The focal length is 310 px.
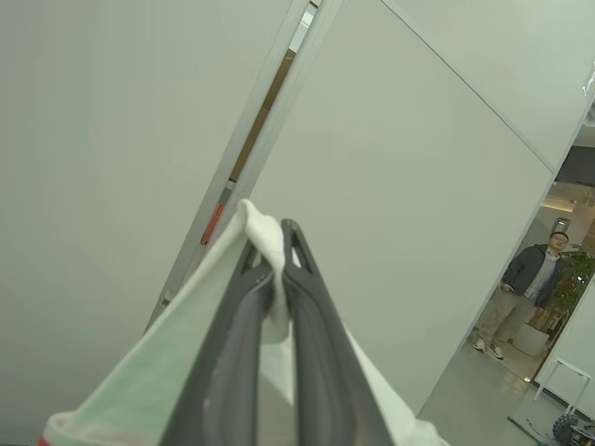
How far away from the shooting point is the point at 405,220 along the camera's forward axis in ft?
2.750

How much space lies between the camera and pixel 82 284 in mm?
538

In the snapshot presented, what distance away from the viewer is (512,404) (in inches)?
100.56

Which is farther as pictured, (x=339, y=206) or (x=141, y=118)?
(x=339, y=206)

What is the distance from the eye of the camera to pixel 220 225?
0.607 m

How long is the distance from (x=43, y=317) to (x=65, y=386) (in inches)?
6.68

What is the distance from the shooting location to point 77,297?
0.540 metres

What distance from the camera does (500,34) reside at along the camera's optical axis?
0.788 m

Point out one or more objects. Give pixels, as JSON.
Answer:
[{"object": "person", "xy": [527, 291]}]

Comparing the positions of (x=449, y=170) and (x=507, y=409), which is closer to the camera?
(x=449, y=170)

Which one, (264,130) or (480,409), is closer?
(264,130)

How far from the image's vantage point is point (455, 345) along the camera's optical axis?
109.5 cm

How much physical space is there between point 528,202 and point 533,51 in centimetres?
46.6

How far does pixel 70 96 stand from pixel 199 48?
23.5 cm

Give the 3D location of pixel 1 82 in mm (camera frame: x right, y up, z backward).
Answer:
(-457, 219, -401)

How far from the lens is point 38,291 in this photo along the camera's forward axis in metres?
0.507

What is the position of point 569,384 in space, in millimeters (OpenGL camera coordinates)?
(2450, -1459, -2879)

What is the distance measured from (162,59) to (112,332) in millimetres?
544
